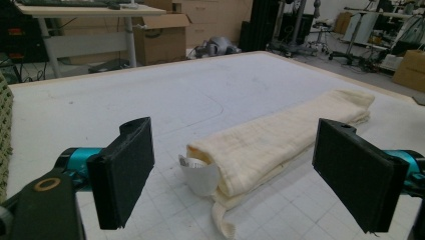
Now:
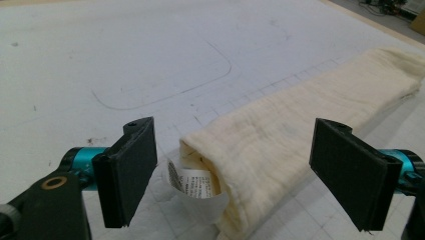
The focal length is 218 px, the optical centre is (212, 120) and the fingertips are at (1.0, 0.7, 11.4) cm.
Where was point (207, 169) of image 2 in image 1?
[205, 161]
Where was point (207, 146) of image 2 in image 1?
[204, 145]
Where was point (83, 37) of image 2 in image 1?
[116, 96]
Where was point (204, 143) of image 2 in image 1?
[202, 144]
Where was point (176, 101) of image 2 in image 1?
[183, 131]
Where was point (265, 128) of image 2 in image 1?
[245, 140]
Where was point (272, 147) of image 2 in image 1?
[250, 151]
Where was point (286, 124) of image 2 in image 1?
[261, 137]
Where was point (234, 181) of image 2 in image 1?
[222, 163]
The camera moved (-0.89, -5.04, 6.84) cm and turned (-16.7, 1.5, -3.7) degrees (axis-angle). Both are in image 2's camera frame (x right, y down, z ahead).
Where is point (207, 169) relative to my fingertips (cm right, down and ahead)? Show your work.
Same point in image 1: (205, 161)
Lens distortion: small
Without the rotation = (205, 161) rotated by (16.7, -1.5, 3.7) degrees = (199, 96)
Parallax in y = 96 - 169 = -73 px
Pixels from centre = 96 - 120 = -24 px
Depth = (focal length × move down - pixels from centre × move ahead) / parallax = (218 × (-5.04) - (-24) × 6.84) / (-73) = (-1098.72 - (-164.16)) / (-73) = -934.56 / (-73) = 12.8 cm
Right of the camera = (x - centre x) × depth / focal length = (207 - 212) × 12.8 / 218 = -0.3 cm
Down from the camera = (y - centre y) × depth / focal length = (169 - 120) × 12.8 / 218 = 2.9 cm
From the fingertips = (right, down, depth) - fingertips = (-0.3, 2.9, 12.8) - (1.0, 0.7, 11.4) = (-1.3, 2.2, 1.4) cm
Between the fingers? no
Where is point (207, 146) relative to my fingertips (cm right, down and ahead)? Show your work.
Same point in image 1: (204, 145)
Lens distortion: small
Without the rotation = (204, 145) rotated by (16.7, -1.5, 3.7) degrees = (199, 80)
Parallax in y = 80 - 146 = -66 px
Pixels from centre = 80 - 120 = -40 px
Depth = (focal length × move down - pixels from centre × move ahead) / parallax = (218 × (-5.04) - (-40) × 6.84) / (-66) = (-1098.72 - (-273.6)) / (-66) = -825.12 / (-66) = 12.5 cm
Right of the camera = (x - centre x) × depth / focal length = (207 - 212) × 12.5 / 218 = -0.3 cm
Down from the camera = (y - centre y) × depth / focal length = (146 - 120) × 12.5 / 218 = 1.5 cm
From the fingertips = (right, down, depth) - fingertips = (-0.3, 1.5, 12.5) - (1.0, 0.7, 11.4) = (-1.3, 0.8, 1.1) cm
Between the fingers? maybe
